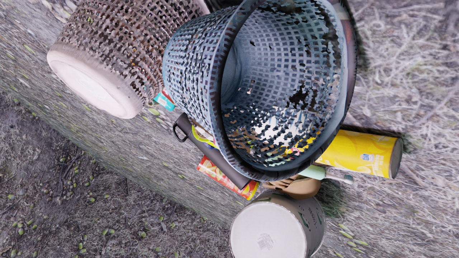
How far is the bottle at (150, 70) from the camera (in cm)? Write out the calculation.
Opposite edges: (149, 38), (146, 103)
Actual size parallel to the image plane ≈ 13.4 cm
Apparent size = sqrt((149 - 146)^2 + (103 - 38)^2) = 65 px
Focal length ≈ 330 px
Depth = focal length * actual size / apparent size = 330 * 13.4 / 65 = 68.0 cm
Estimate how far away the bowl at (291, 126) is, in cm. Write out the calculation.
Opposite edges: (260, 139), (307, 113)
Actual size parallel to the image plane ≈ 9.5 cm
Apparent size = sqrt((307 - 260)^2 + (139 - 113)^2) = 54 px
Depth = focal length * actual size / apparent size = 330 * 9.5 / 54 = 58.1 cm
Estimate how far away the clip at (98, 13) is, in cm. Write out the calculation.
Opposite edges: (88, 16), (112, 16)
Actual size parallel to the image plane ≈ 4.8 cm
Apparent size = 112 - 88 = 24 px
Depth = focal length * actual size / apparent size = 330 * 4.8 / 24 = 66.0 cm
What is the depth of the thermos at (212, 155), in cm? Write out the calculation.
Opposite edges: (175, 120), (243, 188)
Actual size parallel to the image plane ≈ 24.4 cm
Apparent size = sqrt((243 - 175)^2 + (188 - 120)^2) = 96 px
Depth = focal length * actual size / apparent size = 330 * 24.4 / 96 = 83.9 cm
